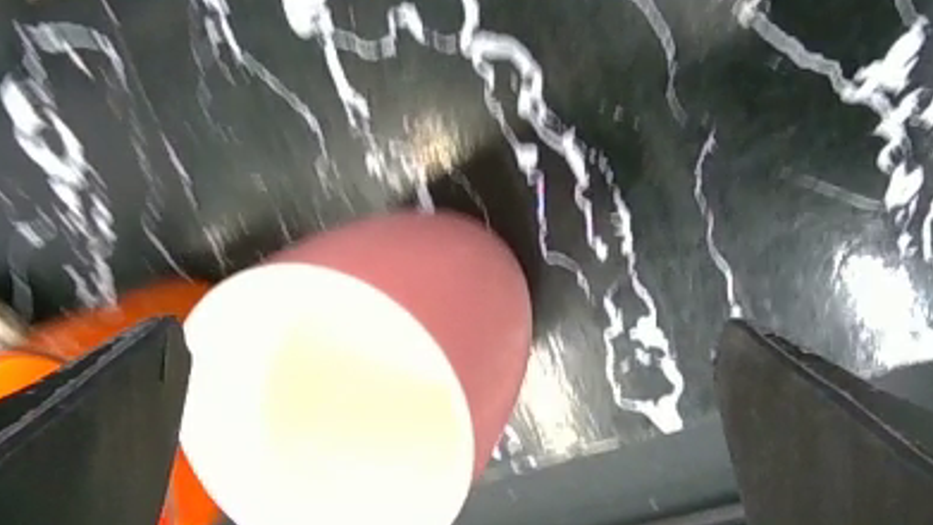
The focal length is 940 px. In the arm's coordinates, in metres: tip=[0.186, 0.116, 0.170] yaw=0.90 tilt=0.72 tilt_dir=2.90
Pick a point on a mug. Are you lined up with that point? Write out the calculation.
Mug: at (359, 361)
Where the gripper would land if lowered straight down: (630, 176)
Offset right in the picture ≈ -0.047 m
Offset up in the picture ≈ -0.031 m
Picture right, in the arm's axes = (cos(yaw), sin(yaw)) = (cos(0.90), sin(0.90)) = (0.622, 0.783)
Picture up, in the arm's axes = (-sin(yaw), cos(yaw)) = (-0.783, 0.622)
Move = offset right × picture right + offset up × picture up = -0.047 × (0.622, 0.783) + (-0.031) × (-0.783, 0.622) = (-0.005, -0.056) m
Goal = tip + move = (0.186, 0.116) + (-0.005, -0.056) = (0.181, 0.060) m
Length of the move = √((-0.005)² + (-0.056)²) = 0.056 m
Lined up (within 0.02 m)? 0.056 ≥ 0.02, so no
